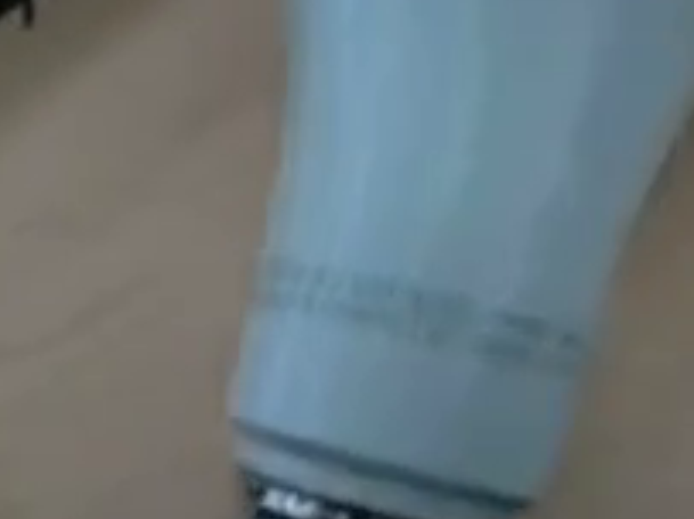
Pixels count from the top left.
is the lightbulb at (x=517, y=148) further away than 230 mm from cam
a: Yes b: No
b
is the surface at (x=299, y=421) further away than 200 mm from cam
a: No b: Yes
a
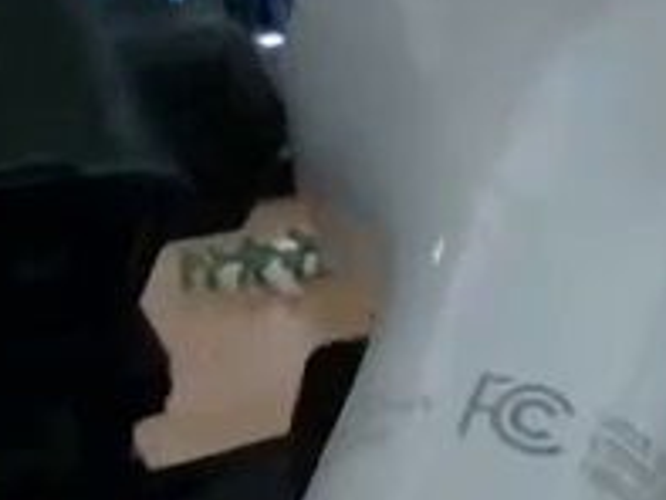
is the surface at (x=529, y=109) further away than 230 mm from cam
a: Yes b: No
b
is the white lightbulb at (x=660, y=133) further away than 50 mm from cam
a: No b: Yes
b
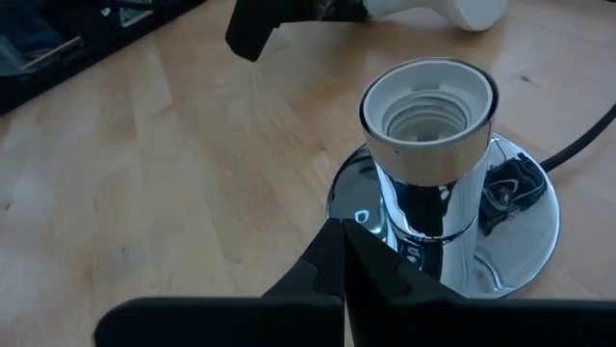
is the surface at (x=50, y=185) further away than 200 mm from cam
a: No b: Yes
b
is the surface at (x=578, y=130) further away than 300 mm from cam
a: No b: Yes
a
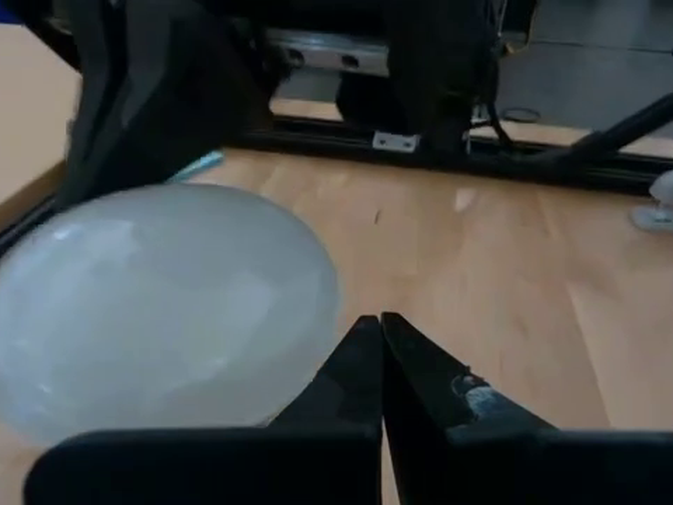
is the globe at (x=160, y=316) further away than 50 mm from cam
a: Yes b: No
a
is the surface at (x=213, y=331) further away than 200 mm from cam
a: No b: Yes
a
